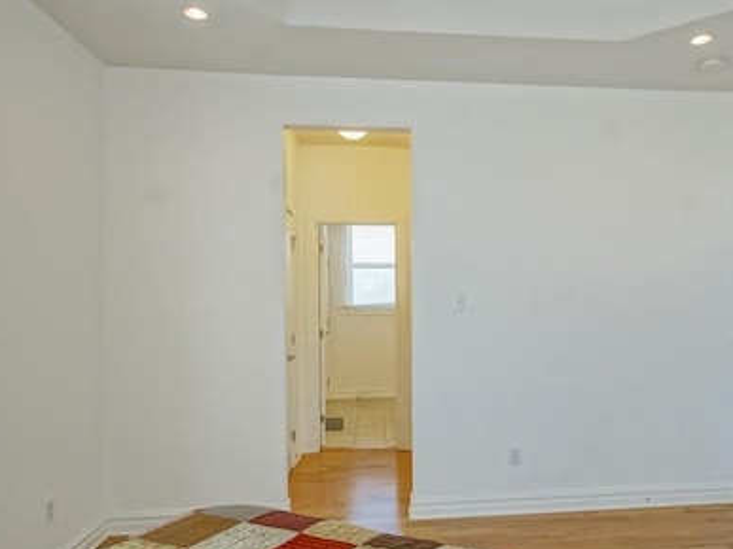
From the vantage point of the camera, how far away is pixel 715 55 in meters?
2.98

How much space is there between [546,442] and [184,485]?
2162mm

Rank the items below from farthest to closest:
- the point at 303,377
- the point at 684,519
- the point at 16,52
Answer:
1. the point at 303,377
2. the point at 684,519
3. the point at 16,52

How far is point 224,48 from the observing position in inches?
126

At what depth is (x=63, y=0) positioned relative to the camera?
279 centimetres

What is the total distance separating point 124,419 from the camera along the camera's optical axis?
355 cm

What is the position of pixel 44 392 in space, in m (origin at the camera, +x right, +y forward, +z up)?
(-1.47, 2.94, -0.55)

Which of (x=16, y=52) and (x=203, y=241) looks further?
(x=203, y=241)

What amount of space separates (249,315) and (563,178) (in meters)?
2.10

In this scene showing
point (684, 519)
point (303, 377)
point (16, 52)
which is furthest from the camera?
point (303, 377)

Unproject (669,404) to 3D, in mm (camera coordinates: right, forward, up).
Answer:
(1941, 3489, -832)

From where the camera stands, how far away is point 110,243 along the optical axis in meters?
3.57

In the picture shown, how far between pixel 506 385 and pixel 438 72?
193cm

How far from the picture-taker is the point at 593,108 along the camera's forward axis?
3.55 m

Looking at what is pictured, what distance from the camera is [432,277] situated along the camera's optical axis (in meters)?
3.54

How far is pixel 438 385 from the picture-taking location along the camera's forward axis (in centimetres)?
354

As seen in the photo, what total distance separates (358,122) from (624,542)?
9.27ft

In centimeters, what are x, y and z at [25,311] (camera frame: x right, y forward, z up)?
(-147, 280, -17)

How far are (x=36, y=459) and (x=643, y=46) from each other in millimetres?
3560

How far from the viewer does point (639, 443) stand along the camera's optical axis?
3486 mm

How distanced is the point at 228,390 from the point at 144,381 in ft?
1.52

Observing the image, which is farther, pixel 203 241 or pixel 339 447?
pixel 339 447

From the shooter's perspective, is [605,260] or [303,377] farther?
[303,377]
